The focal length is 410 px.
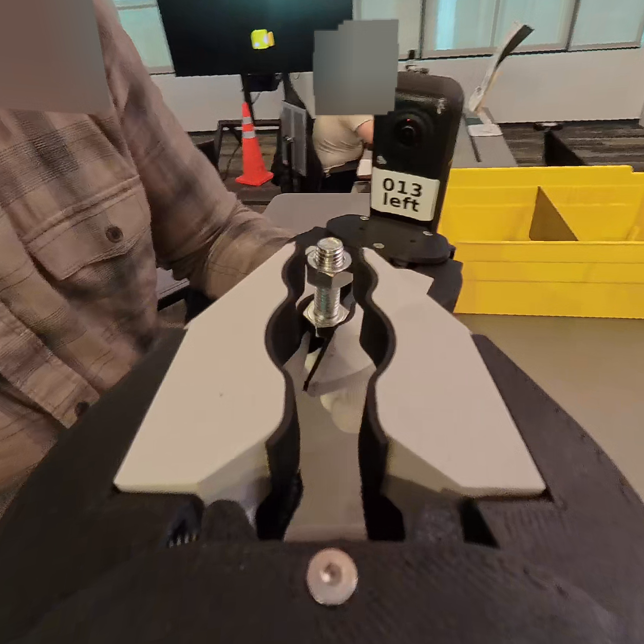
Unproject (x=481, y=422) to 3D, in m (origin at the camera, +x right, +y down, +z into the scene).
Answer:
(0.029, 0.018, 0.075)

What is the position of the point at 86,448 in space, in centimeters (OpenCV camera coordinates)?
(-3.9, 2.0, 7.1)

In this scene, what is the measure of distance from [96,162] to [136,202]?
42 millimetres

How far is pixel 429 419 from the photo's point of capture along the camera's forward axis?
0.075 metres

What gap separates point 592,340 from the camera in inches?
16.72

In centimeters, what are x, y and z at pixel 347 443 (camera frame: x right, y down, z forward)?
(2.3, 10.1, 35.7)

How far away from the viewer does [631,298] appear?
0.422 meters

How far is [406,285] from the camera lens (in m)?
0.110

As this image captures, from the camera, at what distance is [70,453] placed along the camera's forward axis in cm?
7.1

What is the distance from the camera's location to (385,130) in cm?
21.3

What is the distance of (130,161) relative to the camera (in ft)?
1.115

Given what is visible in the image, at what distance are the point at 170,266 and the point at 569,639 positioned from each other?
47.9 centimetres

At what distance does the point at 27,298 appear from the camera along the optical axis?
0.280 metres

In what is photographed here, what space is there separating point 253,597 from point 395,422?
0.035m

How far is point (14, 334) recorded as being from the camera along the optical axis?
0.902ft
